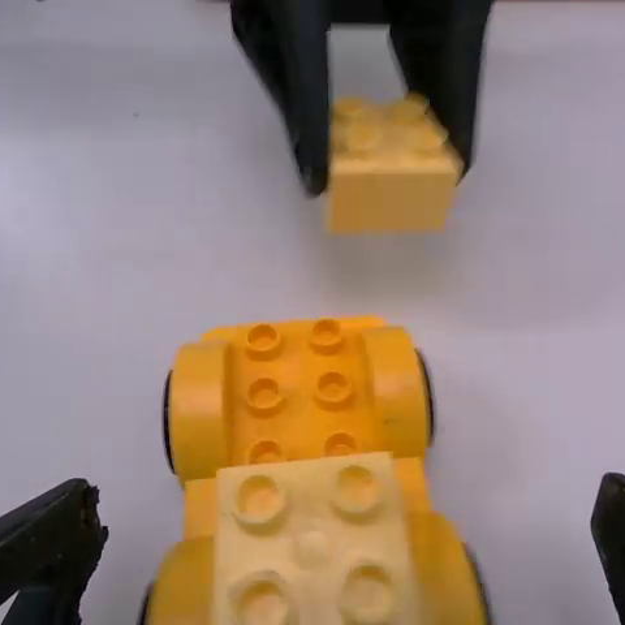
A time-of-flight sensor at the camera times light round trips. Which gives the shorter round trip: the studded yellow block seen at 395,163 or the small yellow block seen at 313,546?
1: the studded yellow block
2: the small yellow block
2: the small yellow block
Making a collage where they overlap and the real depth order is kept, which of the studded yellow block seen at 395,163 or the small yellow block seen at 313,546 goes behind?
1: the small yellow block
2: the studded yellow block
2: the studded yellow block
